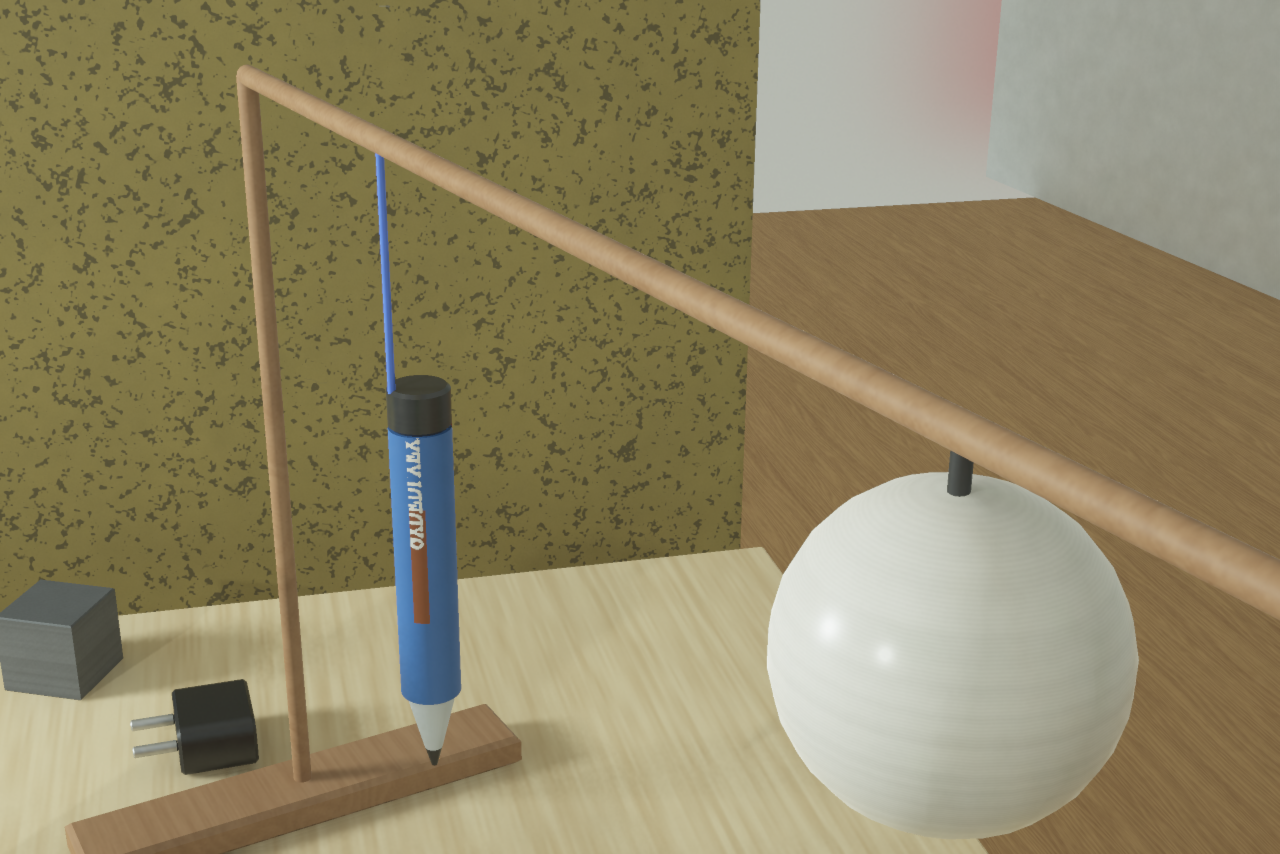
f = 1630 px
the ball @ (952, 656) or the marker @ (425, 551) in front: the ball
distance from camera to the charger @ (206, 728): 60.1cm
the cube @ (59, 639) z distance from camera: 64.4cm
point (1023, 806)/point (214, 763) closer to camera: point (1023, 806)
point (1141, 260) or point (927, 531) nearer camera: point (927, 531)
